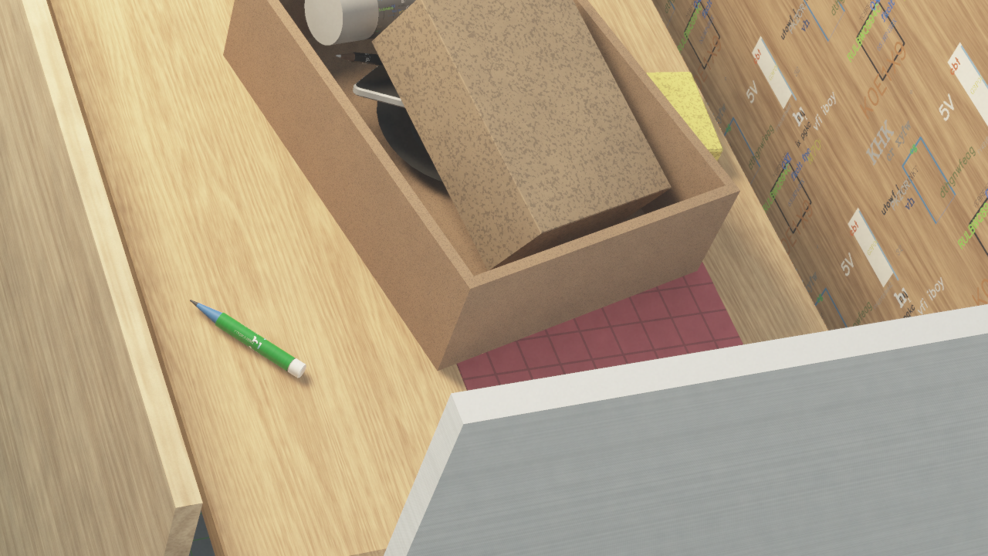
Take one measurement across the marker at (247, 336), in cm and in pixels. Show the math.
Real span ≈ 11.8 cm
Opposite edges: (190, 300), (302, 371)
Span in the image = √((302 - 190)² + (371 - 300)²) = 133 px
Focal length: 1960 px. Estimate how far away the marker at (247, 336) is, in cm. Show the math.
Distance from the camera = focal length · real span / span in the image = 1960 · 11.8 / 133 = 173.9 cm
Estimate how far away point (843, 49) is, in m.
2.38
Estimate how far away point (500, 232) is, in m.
1.74
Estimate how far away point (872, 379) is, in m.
1.18
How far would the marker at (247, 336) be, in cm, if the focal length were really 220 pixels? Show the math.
Distance from the camera = focal length · real span / span in the image = 220 · 11.8 / 133 = 19.5 cm
